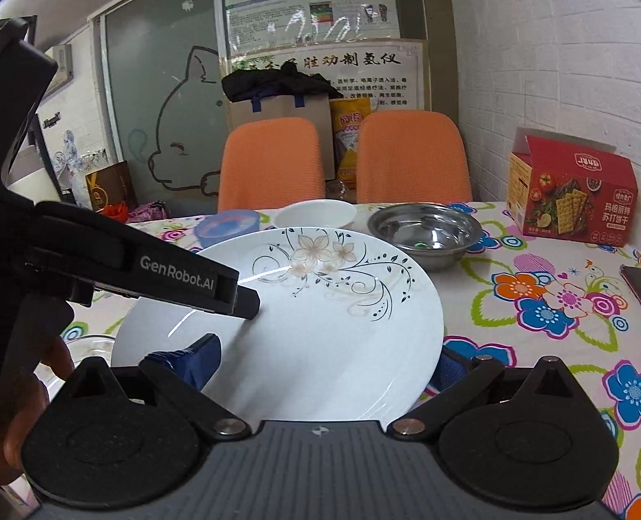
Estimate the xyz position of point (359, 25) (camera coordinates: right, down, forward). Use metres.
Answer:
(0.168, -1.029, 1.040)

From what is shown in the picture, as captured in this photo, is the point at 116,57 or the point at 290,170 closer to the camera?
the point at 290,170

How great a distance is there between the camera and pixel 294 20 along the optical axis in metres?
1.054

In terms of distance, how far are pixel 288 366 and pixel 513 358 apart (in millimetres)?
199

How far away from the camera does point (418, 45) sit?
105.2 centimetres

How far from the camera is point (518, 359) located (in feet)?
0.707

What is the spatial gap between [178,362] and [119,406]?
4.0 centimetres

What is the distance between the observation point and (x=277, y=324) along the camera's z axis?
0.169m

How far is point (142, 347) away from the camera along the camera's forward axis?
0.451ft

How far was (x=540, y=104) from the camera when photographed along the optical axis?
1.835ft

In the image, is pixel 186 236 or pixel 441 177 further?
pixel 441 177

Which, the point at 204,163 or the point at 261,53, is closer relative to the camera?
the point at 261,53

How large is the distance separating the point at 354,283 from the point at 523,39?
898mm

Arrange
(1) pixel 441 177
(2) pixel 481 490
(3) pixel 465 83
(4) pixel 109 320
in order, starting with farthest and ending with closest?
(3) pixel 465 83 → (1) pixel 441 177 → (4) pixel 109 320 → (2) pixel 481 490

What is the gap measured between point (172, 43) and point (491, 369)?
1.759 meters

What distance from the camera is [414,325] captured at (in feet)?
0.446

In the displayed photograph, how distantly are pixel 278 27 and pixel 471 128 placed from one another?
0.956 meters

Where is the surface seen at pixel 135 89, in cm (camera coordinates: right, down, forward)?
(-102.9, -95.3, 127.1)

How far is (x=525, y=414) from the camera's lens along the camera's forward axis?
0.165 feet

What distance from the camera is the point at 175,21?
3.509 feet

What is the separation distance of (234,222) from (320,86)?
88.5 cm

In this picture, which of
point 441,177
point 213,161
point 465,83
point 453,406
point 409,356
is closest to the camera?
point 453,406

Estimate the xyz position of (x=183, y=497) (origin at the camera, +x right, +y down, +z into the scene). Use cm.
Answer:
(-2.2, 3.7, 3.4)
